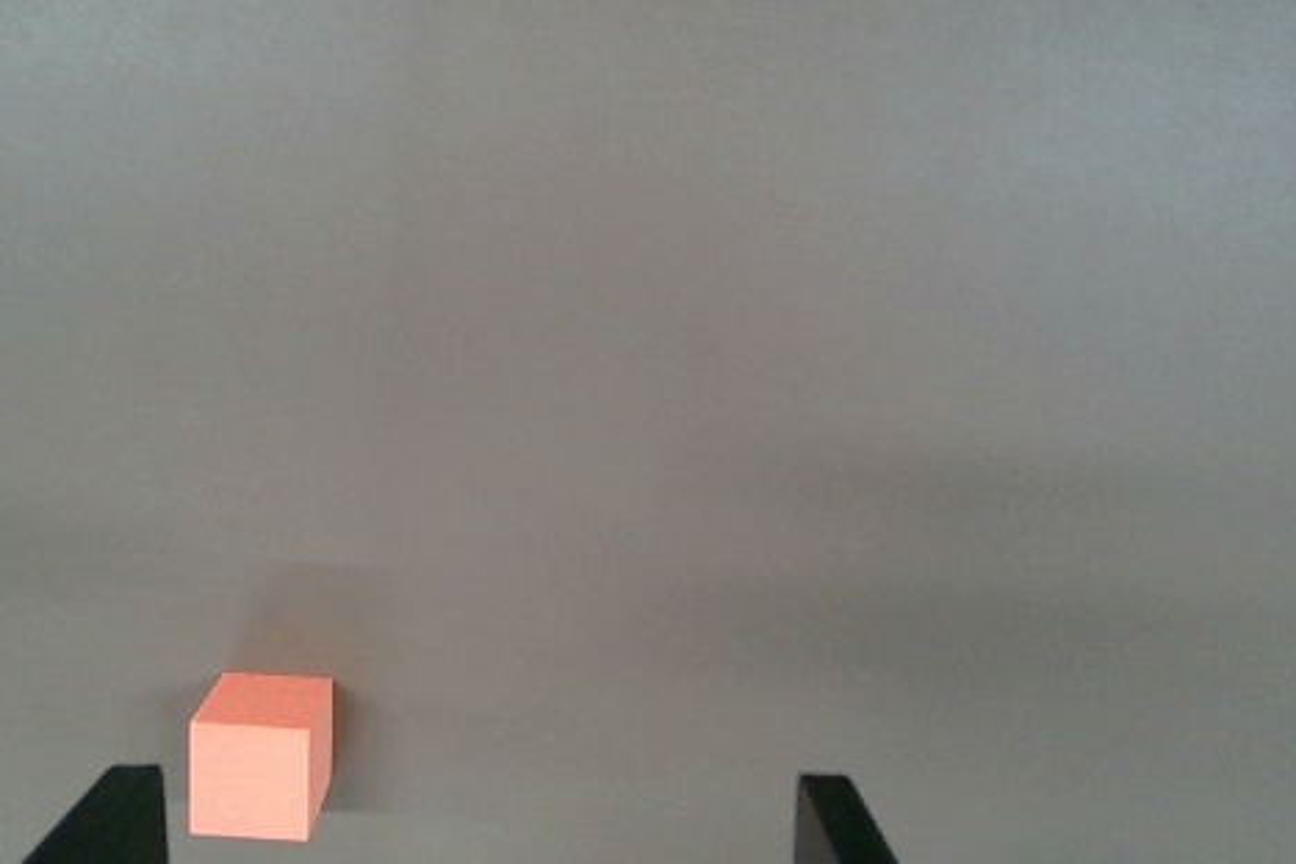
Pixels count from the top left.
Would the orange block make it through a 10 cm-wide passage?
Options: No | Yes

Yes

Find the depth of the orange block.
Options: 99.4 cm | 53.7 cm | 183.8 cm

53.7 cm

